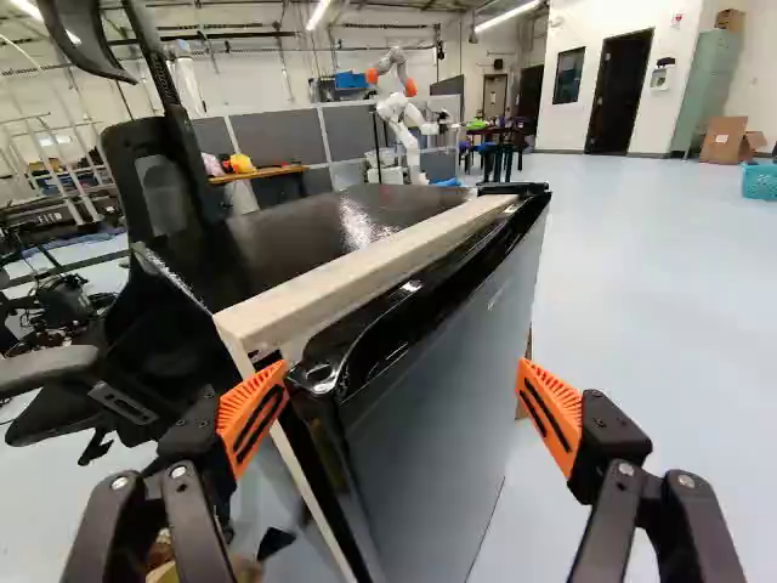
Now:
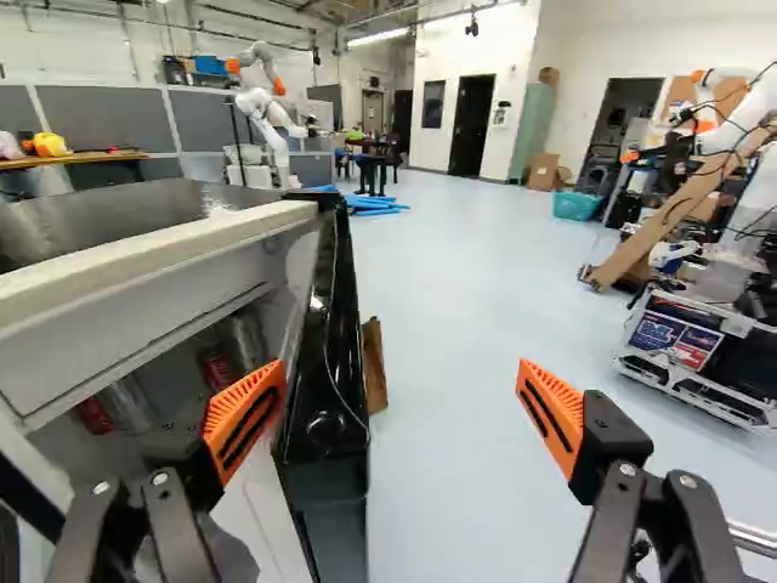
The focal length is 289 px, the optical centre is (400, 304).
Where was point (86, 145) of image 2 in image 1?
[265, 161]
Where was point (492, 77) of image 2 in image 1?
[648, 32]
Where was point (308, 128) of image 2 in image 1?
[440, 123]
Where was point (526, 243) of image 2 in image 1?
[704, 232]
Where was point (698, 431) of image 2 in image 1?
out of view
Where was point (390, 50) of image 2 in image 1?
[516, 27]
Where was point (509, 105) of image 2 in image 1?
[672, 61]
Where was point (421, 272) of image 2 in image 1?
[561, 268]
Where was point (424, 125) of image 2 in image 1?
[555, 102]
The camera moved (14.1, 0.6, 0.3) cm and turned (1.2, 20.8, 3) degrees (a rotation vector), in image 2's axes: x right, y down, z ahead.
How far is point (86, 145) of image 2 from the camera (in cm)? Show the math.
In image 1: (265, 161)
Lens distortion: too large to triangulate
Depth ≈ 196.4 cm
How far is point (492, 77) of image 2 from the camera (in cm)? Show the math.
In image 1: (648, 32)
Lens distortion: too large to triangulate
Depth ≈ 593.5 cm
